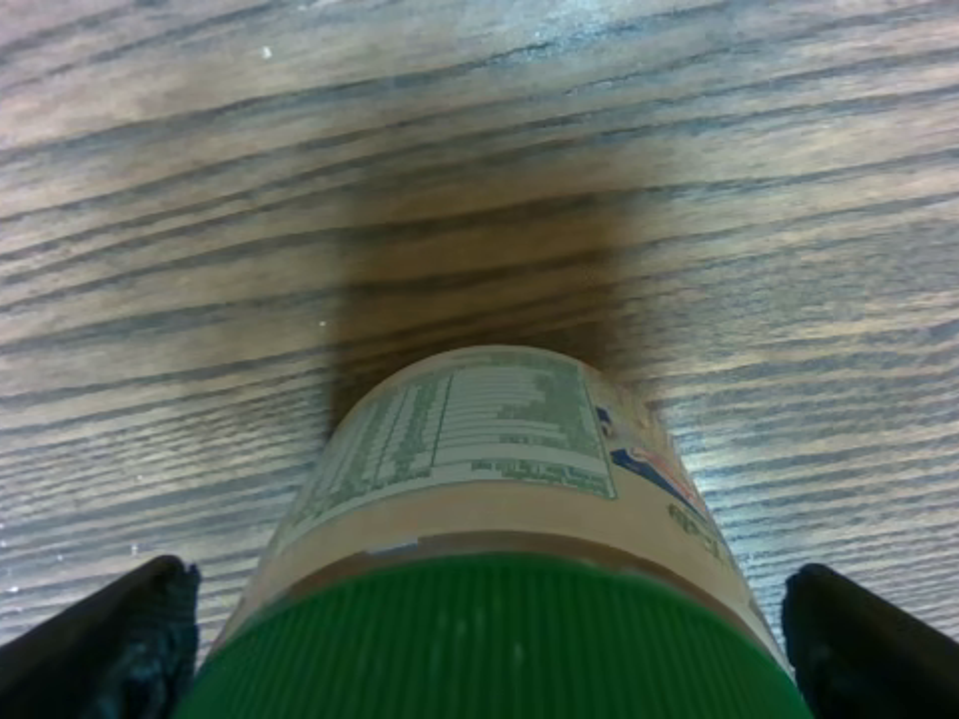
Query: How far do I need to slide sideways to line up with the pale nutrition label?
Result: 0.2 cm to the left.
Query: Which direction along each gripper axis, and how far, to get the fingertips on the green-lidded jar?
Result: 0.0 cm to the left, 3.0 cm up, 2.8 cm back.
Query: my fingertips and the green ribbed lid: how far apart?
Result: About 4.5 cm.
